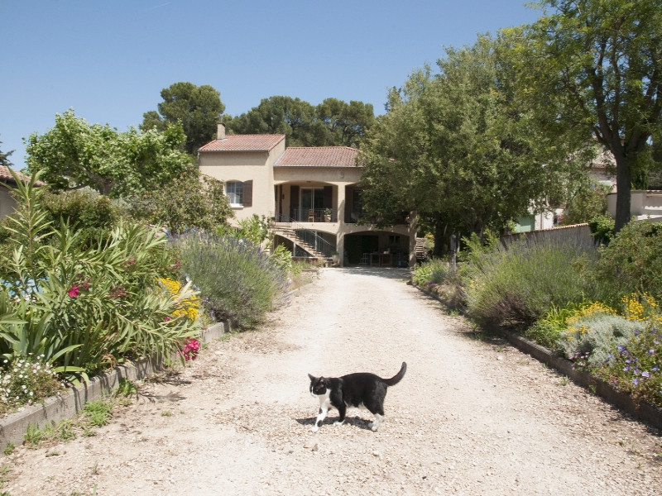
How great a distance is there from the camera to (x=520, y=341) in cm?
943

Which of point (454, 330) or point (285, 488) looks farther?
point (454, 330)

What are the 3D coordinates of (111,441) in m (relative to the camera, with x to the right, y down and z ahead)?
(-1.84, 1.63, 4.85)

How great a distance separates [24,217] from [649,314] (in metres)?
7.13

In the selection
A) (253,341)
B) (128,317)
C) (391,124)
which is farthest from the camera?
(391,124)

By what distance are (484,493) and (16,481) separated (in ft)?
10.6

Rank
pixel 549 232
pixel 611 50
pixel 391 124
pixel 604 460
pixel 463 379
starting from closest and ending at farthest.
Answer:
pixel 604 460
pixel 463 379
pixel 611 50
pixel 549 232
pixel 391 124

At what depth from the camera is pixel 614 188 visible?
3225 centimetres

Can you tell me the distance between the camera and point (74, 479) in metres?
4.08

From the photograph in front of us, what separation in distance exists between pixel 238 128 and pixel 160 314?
52.2 m

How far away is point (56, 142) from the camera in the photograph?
84.7ft

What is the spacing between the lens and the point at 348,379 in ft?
17.4

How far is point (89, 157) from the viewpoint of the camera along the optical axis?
83.7ft

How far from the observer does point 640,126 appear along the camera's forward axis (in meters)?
12.7

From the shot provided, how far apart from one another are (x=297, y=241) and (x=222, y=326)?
2711 centimetres

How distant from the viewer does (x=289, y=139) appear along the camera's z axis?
5553cm

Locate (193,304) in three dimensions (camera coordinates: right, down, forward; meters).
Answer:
(-1.98, 0.81, 8.30)

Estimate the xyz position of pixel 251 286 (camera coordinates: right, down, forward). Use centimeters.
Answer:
(-143, 70, 1049)

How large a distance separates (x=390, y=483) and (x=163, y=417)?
246 cm

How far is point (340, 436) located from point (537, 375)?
12.0 ft

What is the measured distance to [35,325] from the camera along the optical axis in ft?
17.2

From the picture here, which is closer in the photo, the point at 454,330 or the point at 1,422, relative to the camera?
the point at 1,422

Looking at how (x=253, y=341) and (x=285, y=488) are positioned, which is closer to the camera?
(x=285, y=488)
